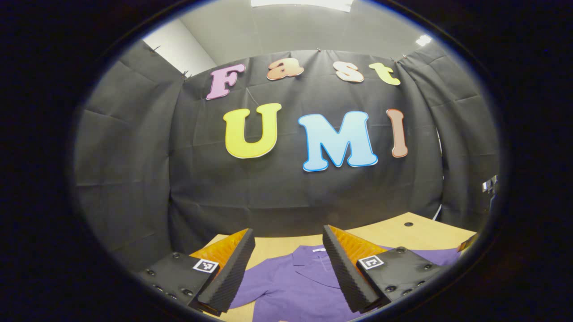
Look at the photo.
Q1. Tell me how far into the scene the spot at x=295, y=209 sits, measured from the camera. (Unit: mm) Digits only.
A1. 703

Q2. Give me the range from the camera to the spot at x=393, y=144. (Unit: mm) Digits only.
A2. 670

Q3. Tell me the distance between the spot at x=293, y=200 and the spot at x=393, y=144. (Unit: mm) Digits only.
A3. 691

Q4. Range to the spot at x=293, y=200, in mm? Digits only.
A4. 710

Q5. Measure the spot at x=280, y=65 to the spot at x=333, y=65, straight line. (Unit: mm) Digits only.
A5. 428

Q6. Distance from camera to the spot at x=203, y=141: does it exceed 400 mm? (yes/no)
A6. Yes

